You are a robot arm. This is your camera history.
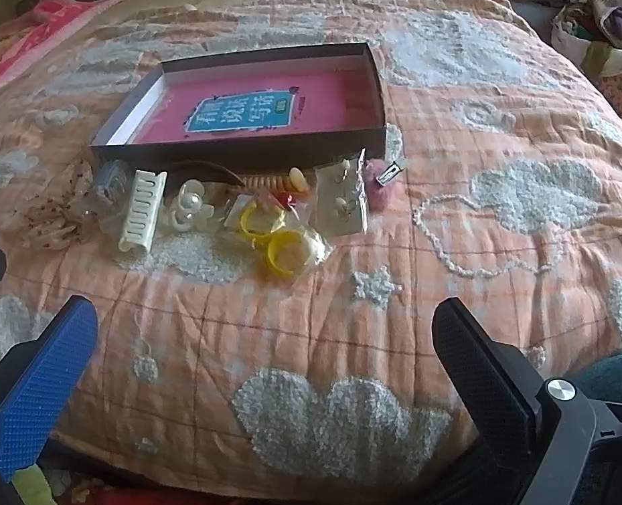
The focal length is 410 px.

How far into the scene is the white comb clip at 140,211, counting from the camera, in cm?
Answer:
32.1
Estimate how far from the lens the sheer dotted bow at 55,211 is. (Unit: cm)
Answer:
33.9
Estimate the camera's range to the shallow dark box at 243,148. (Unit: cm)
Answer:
36.3
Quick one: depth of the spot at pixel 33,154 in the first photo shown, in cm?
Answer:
44.7
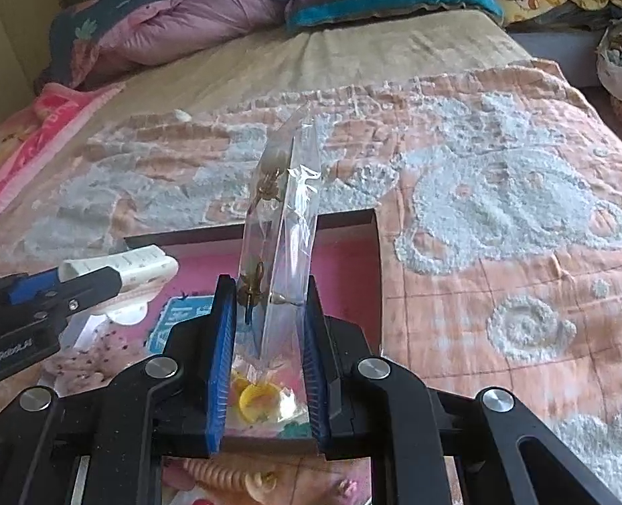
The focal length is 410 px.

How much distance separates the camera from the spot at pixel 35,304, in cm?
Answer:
16.6
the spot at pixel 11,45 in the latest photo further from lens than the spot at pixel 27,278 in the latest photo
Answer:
Yes
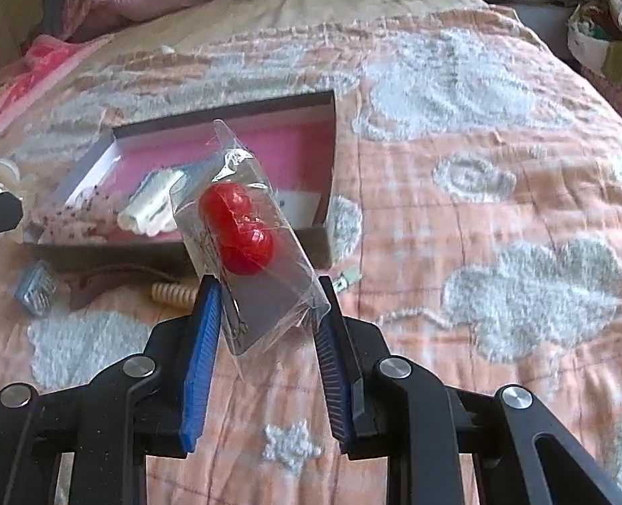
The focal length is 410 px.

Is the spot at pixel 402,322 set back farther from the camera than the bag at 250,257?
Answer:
Yes
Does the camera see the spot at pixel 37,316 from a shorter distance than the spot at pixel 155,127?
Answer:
Yes
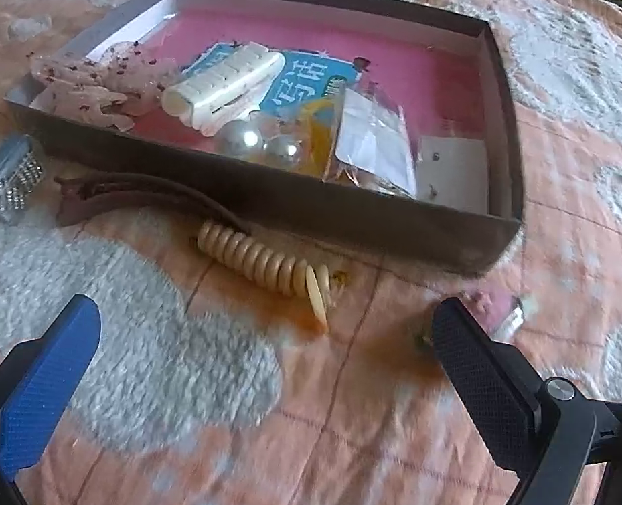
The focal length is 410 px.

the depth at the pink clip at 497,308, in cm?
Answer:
15.4
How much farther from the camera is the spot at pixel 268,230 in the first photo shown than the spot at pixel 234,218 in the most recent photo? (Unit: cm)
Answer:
13.3
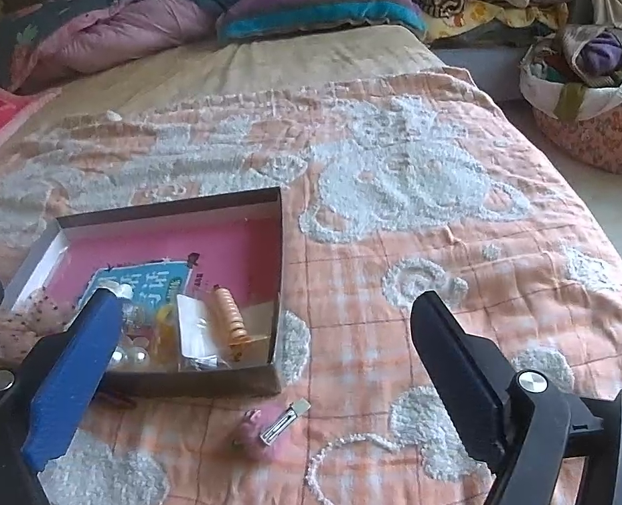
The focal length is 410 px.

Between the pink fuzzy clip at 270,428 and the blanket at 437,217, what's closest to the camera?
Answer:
pink fuzzy clip
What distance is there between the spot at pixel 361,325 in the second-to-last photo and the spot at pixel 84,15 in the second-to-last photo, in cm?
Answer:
40.6
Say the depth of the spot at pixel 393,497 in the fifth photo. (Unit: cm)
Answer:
23.6
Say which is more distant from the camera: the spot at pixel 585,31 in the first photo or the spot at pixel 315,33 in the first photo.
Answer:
spot at pixel 585,31 in the first photo
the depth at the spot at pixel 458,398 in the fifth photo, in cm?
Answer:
9.5
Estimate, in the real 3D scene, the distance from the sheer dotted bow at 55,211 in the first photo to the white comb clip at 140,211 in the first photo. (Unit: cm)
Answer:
10.4
